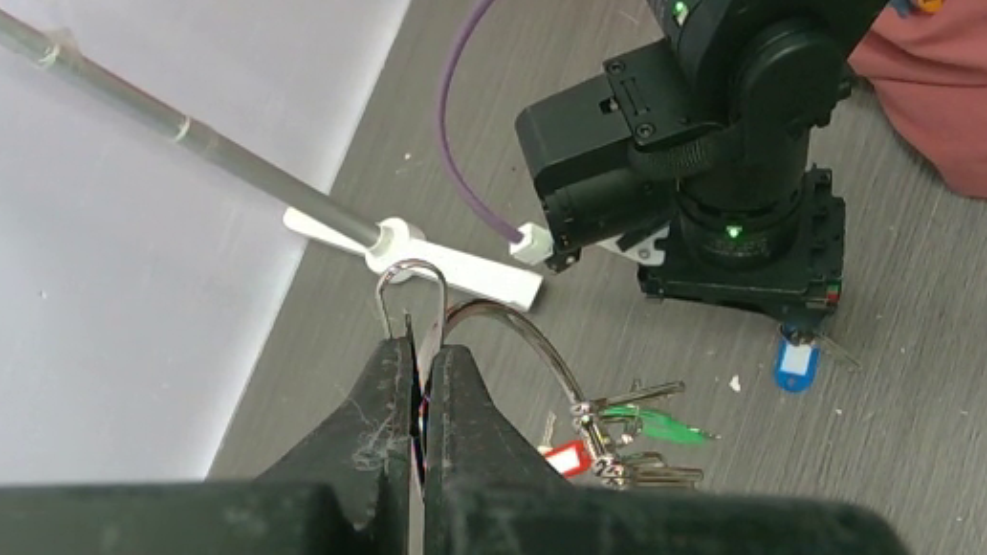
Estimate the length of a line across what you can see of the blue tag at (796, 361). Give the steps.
Actual span ≈ 2.8 cm
Edge pixels: (791, 390), (800, 345)
Span in the image = √((800 - 791)² + (390 - 345)²) = 46 px
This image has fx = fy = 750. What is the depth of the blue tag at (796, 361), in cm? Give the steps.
Distance from the camera = focal length × actual span / span in the image = 750 × 2.8 / 46 = 45.7 cm
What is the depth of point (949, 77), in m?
0.423
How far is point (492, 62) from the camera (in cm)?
74.7
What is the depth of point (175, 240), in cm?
77.8
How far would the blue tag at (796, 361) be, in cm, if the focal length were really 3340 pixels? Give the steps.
Distance from the camera = focal length × actual span / span in the image = 3340 × 2.8 / 46 = 203.3 cm
